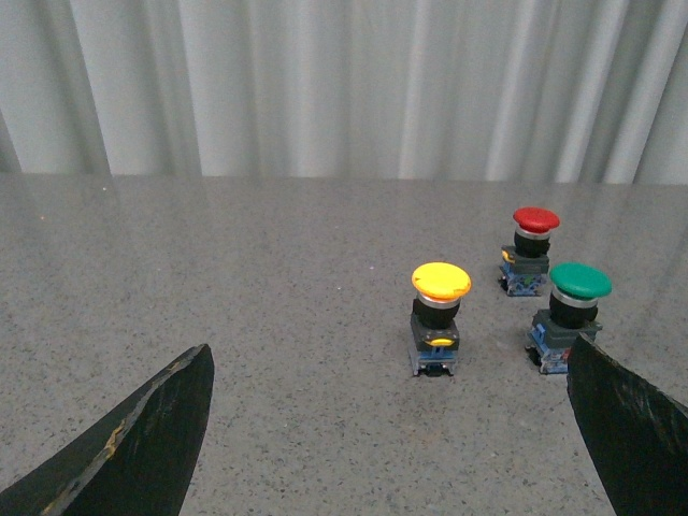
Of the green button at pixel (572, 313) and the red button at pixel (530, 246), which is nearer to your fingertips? Should be the green button.
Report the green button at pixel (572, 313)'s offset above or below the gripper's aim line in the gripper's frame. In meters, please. In the gripper's frame, the vertical correction needed to align with the green button at pixel (572, 313) is 0.105 m down.
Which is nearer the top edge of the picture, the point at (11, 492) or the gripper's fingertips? The gripper's fingertips are nearer the top of the picture than the point at (11, 492).
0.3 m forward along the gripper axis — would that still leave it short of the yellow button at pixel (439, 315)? No
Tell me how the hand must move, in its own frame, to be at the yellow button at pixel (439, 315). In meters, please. Move 0.053 m to the right, 0.103 m down and 0.148 m forward.
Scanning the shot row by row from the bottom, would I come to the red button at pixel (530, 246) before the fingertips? No.
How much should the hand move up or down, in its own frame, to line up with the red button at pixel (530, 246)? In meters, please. For the arm to point straight at the red button at pixel (530, 246), its up/down shift in gripper coordinates is 0.109 m down.
